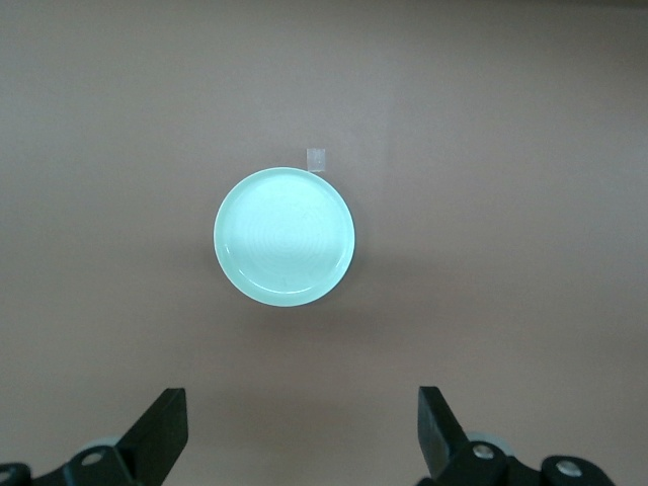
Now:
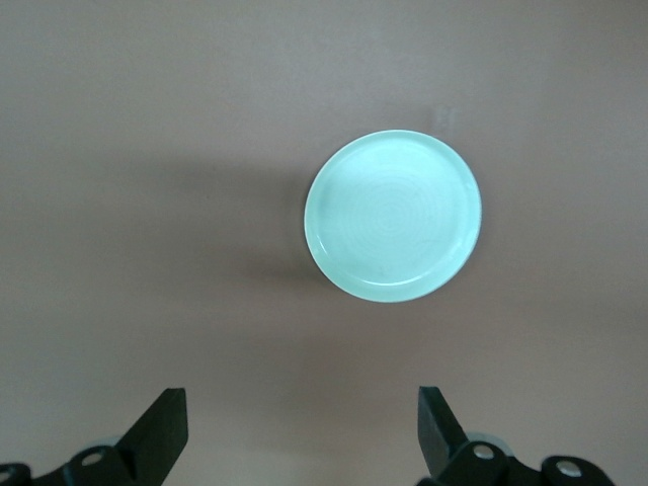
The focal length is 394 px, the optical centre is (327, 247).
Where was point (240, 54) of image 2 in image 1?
[160, 122]
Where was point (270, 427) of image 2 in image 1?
[206, 429]
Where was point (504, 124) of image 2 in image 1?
[365, 157]
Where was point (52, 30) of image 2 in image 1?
[26, 116]
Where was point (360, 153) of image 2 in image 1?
[256, 187]
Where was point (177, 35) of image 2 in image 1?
[114, 113]
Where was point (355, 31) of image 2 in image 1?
[242, 100]
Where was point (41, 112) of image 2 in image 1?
[16, 174]
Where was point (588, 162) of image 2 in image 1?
[438, 182]
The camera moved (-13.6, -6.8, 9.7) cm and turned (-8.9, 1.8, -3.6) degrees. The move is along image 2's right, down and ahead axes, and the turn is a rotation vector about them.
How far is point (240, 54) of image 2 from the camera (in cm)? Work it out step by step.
Match in image 1: (160, 122)
Lens distortion: small
With the camera's turn undone = (160, 122) rotated by (8.9, -1.8, 3.6) degrees = (144, 36)
Disparity in x = 144 − 240 = -96 px
Pixels from centre = 144 − 327 = -183 px
Depth = (focal length × move right − pixels from centre × move ahead) ÷ disparity = (394 × (-13.6) − (-183) × 9.7) ÷ (-96) = (-5358.4 − (-1775.1)) ÷ (-96) = -3583.3 ÷ (-96) = 37.3 cm
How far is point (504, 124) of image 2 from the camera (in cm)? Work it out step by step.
Match in image 1: (365, 157)
Lens distortion: small
With the camera's turn undone = (365, 157) rotated by (8.9, -1.8, 3.6) degrees = (362, 92)
Disparity in x = 362 − 504 = -142 px
Pixels from centre = 362 − 327 = 35 px
Depth = (focal length × move right − pixels from centre × move ahead) ÷ disparity = (394 × (-13.6) − 35 × 9.7) ÷ (-142) = (-5358.4 − 339.5) ÷ (-142) = -5697.9 ÷ (-142) = 40.1 cm
